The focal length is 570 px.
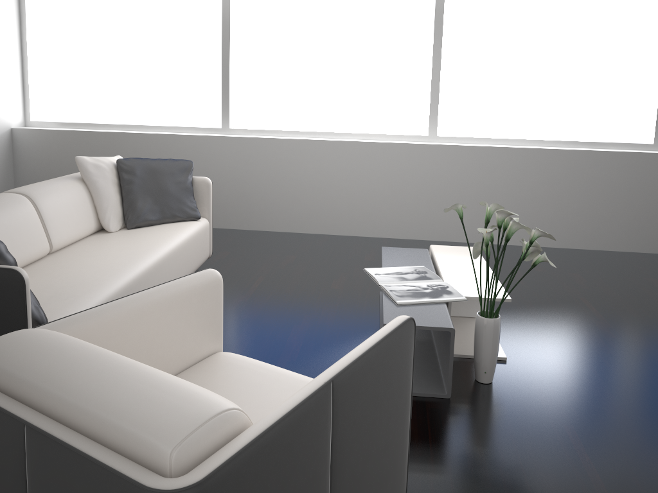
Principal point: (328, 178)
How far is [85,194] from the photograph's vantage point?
3.50 meters

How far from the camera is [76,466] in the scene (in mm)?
938

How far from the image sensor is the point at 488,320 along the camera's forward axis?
248 centimetres

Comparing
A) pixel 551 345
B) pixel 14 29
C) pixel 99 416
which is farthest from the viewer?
pixel 14 29

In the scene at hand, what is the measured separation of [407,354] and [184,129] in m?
4.32

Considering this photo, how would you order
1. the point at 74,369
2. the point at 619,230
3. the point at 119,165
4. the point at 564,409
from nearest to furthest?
the point at 74,369 → the point at 564,409 → the point at 119,165 → the point at 619,230

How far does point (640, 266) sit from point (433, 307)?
275 cm

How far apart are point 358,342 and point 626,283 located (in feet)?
7.42

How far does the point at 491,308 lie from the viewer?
2.48 meters

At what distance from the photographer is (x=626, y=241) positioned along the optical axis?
16.1 ft

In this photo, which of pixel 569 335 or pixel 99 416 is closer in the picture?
pixel 99 416

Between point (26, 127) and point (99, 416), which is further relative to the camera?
point (26, 127)

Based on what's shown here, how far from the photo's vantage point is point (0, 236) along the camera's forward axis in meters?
2.67

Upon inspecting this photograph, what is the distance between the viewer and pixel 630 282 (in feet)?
13.3

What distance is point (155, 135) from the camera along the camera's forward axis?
5273mm

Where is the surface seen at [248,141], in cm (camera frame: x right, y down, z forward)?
(-74, -34, 517)

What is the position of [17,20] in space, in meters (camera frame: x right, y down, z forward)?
(-3.00, -1.52, 5.46)

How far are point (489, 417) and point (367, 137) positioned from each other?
10.8ft

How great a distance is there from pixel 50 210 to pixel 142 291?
1.73 m

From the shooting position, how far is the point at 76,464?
937 millimetres

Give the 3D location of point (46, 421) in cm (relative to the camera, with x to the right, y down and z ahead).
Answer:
(-51, 44, 101)

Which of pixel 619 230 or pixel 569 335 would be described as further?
pixel 619 230

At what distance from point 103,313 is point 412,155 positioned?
3771 mm
